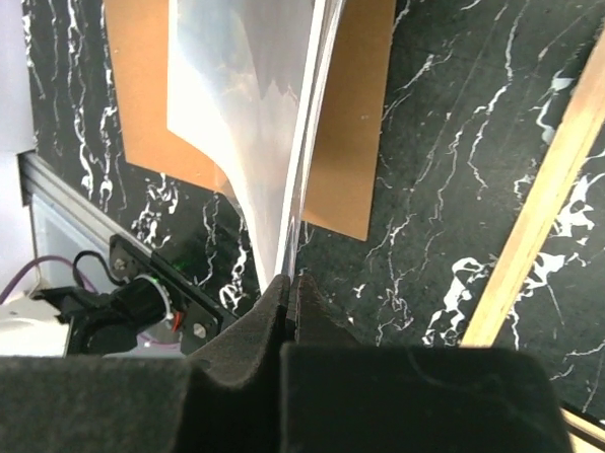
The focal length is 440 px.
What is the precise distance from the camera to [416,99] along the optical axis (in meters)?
0.29

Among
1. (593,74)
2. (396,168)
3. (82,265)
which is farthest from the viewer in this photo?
(82,265)

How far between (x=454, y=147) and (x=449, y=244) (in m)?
0.07

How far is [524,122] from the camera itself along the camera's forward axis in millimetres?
262

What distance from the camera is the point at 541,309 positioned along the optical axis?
0.30 metres

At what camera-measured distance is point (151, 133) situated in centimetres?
46.3

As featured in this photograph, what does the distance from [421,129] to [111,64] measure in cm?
34.1

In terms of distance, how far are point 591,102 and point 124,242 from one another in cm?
52.4

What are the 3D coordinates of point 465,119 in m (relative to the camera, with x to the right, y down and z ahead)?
(0.105, -0.069, 0.281)

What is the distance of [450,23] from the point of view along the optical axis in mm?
267

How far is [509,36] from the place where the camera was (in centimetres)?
25.1

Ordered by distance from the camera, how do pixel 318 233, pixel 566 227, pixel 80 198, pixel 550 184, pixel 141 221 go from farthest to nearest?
1. pixel 80 198
2. pixel 141 221
3. pixel 318 233
4. pixel 566 227
5. pixel 550 184

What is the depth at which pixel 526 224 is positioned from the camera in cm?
26.3

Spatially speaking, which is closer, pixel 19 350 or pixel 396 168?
pixel 396 168

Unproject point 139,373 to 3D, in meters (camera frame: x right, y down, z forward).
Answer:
(-0.012, 0.011, 0.033)

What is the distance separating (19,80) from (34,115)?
0.04 meters

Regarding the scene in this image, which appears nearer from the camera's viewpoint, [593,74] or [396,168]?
[593,74]

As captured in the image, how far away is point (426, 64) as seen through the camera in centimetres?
28.3

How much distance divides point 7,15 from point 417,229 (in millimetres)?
542

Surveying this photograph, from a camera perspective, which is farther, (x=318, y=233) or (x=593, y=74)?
(x=318, y=233)

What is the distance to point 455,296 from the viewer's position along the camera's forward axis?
33.0 cm

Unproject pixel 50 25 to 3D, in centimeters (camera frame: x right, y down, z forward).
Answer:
(-28.3, -22.6, 50.1)

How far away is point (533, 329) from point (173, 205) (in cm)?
37.1
